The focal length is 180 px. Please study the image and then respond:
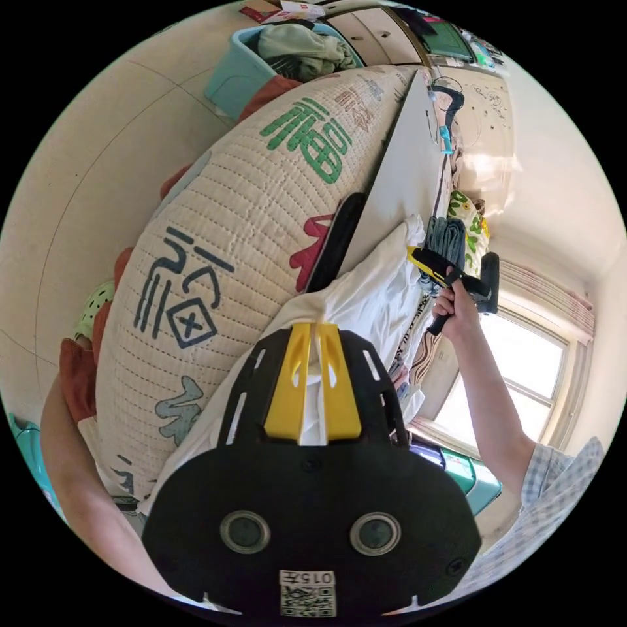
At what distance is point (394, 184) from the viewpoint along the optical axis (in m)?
0.255

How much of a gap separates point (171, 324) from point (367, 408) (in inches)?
5.34

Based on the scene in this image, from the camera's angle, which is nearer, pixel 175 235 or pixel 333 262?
pixel 175 235

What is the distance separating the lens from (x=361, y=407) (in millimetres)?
68

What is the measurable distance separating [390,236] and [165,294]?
30.8 cm

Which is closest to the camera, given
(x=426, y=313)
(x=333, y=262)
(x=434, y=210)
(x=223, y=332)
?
(x=223, y=332)

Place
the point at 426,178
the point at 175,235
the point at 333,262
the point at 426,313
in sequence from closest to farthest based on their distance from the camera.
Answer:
the point at 175,235, the point at 333,262, the point at 426,178, the point at 426,313

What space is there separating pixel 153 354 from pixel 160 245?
8.0cm

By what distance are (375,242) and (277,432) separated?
0.275 metres

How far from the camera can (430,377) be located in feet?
5.459

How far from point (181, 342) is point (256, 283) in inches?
3.00

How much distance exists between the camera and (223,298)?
0.129 metres

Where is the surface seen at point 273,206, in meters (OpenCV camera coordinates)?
(-0.035, -0.094, 0.133)

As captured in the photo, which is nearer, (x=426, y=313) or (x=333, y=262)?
(x=333, y=262)

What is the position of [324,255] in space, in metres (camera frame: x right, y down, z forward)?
(0.009, -0.070, 0.194)

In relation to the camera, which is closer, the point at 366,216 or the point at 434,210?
the point at 366,216

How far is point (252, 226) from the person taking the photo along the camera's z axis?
0.418 feet

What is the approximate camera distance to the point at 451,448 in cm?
118.3

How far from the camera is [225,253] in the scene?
4.75 inches

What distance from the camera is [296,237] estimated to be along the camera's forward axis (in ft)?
0.528

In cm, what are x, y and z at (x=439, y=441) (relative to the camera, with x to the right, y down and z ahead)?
(117.4, 115.6, 126.4)

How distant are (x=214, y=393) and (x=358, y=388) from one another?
0.131 meters

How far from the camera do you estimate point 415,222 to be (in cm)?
31.4
